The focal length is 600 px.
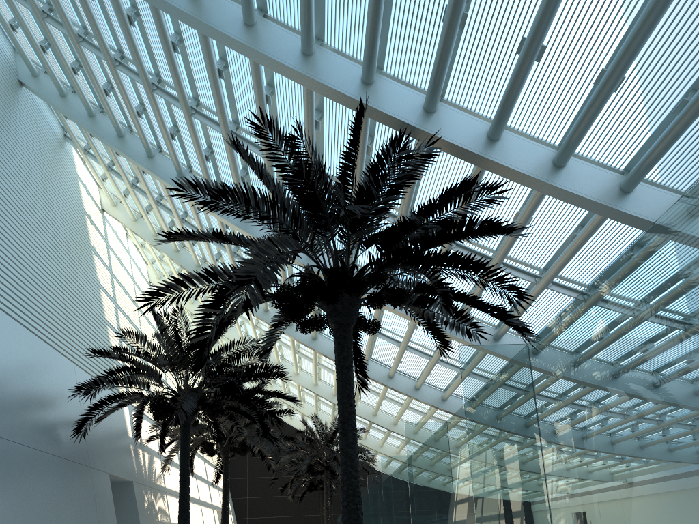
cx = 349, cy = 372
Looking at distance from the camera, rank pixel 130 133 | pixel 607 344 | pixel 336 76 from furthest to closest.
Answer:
pixel 130 133
pixel 336 76
pixel 607 344

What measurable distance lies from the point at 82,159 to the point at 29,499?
45.5ft

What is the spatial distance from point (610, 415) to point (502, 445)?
1050 mm

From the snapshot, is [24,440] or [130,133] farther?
[130,133]

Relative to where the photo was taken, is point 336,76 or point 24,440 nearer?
point 336,76

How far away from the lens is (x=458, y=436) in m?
6.48

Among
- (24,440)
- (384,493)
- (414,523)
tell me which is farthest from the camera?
(24,440)

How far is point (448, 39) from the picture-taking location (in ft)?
23.0

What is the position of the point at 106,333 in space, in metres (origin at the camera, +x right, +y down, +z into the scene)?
(-7.17, -1.17, 17.59)

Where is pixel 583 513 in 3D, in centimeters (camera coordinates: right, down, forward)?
(137, 82, 347)

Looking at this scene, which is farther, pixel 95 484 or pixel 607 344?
pixel 95 484

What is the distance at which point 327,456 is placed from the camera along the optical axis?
27.4 m

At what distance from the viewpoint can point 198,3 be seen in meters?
8.53

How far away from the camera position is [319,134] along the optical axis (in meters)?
10.5

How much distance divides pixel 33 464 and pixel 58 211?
8.13 metres

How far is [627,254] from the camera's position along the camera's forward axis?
2905 mm

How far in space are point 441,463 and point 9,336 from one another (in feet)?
28.0

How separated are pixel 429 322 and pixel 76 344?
9.55 metres

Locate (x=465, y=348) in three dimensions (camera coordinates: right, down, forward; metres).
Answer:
(0.83, -0.17, 4.26)

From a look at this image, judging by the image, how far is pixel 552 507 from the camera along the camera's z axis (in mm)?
3932

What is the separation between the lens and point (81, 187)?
1885cm

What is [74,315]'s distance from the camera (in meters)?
14.9

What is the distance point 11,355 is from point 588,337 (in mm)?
10554
